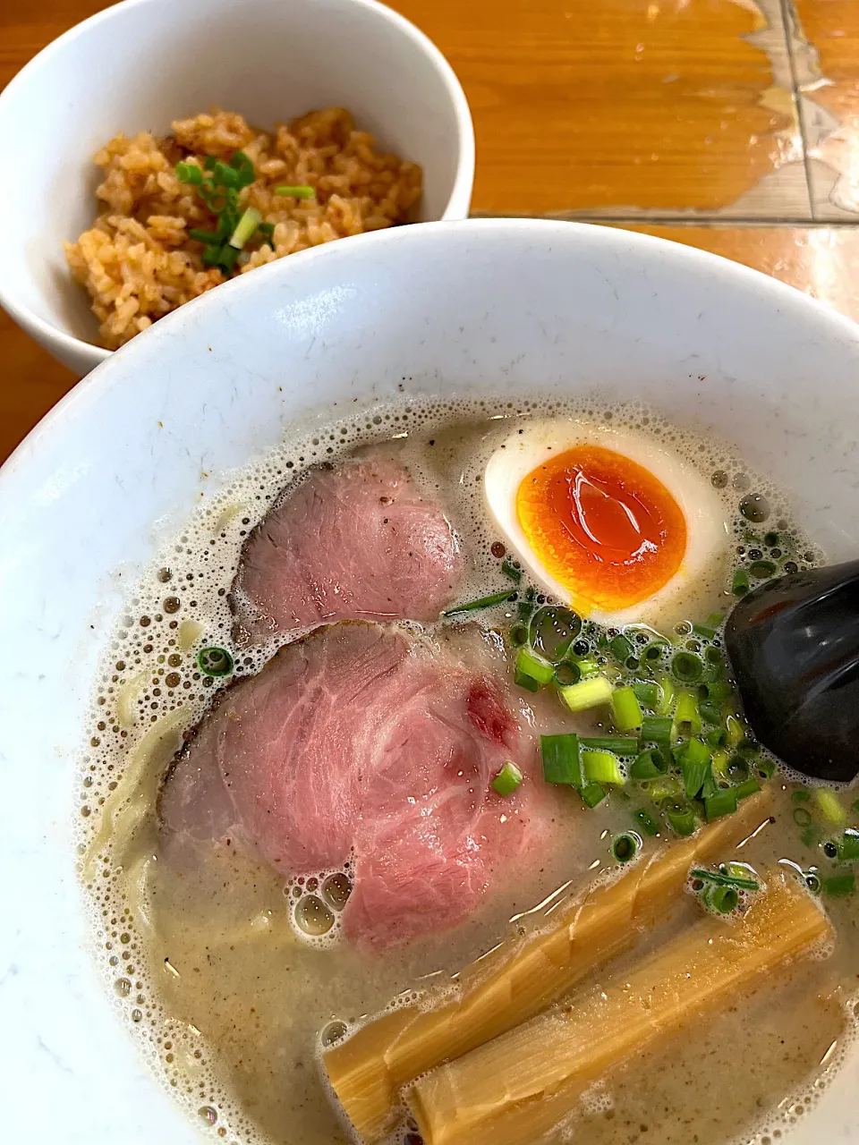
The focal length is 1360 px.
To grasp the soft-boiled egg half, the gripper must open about 40 millimetres.
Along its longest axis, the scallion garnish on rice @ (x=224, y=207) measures 28 millimetres.
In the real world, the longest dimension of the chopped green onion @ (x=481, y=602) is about 16 millimetres.
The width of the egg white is 41 millimetres.
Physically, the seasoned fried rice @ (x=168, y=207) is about 88 millimetres in length.
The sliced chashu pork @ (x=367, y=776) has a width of 73 millimetres.
